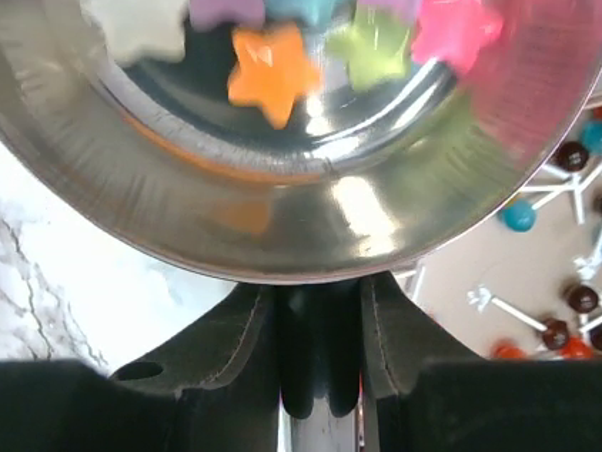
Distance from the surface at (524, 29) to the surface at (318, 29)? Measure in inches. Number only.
1.6
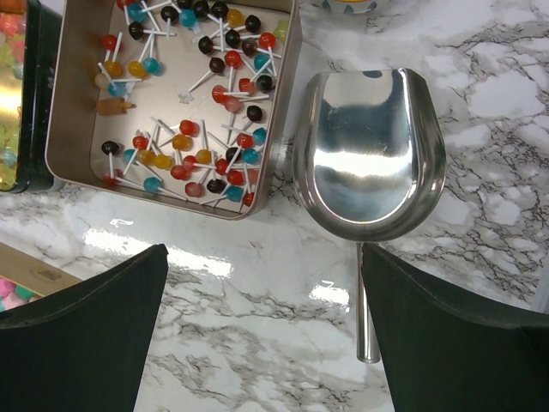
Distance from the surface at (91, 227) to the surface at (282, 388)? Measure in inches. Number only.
9.8
